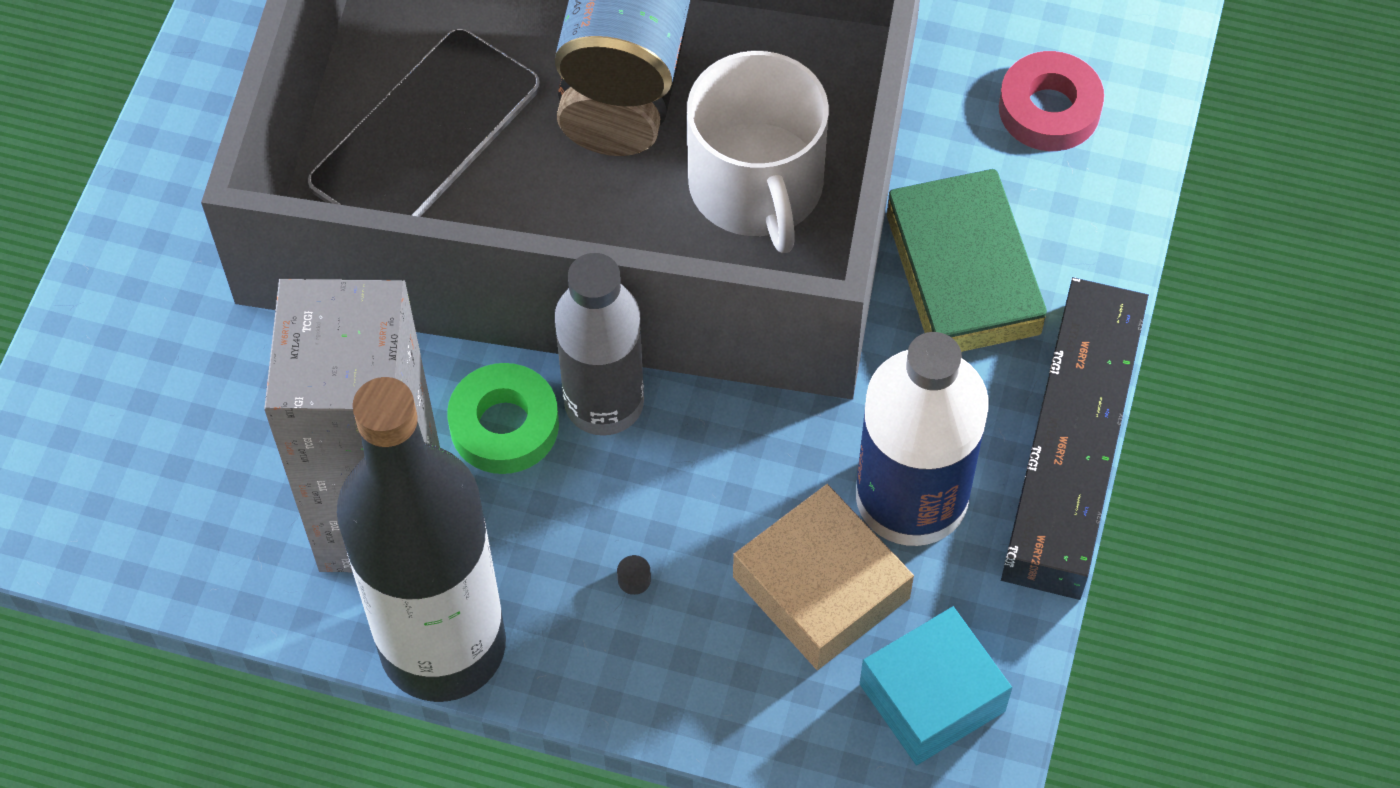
Q1. Seen from the camera, which is farther off, the bottle at x=920, y=442 or the phone at x=426, y=128?
A1. phone

Q2. Seen from the camera, which is farther off, the spot at pixel x=1161, y=328 or the spot at pixel x=818, y=301?
A2. spot at pixel x=1161, y=328

Q3. Would you say the sponge at x=966, y=260 lies more than 74cm from where the camera is? True or false?
A3. true

Q4. How far off is the box at x=822, y=576 from the bottle at x=920, y=442? In centimeters, please. Just the number.
A4. 11

Q5. How far does the camera sit from the box at x=822, y=576? In centimeters, please. Just the number.
A5. 146

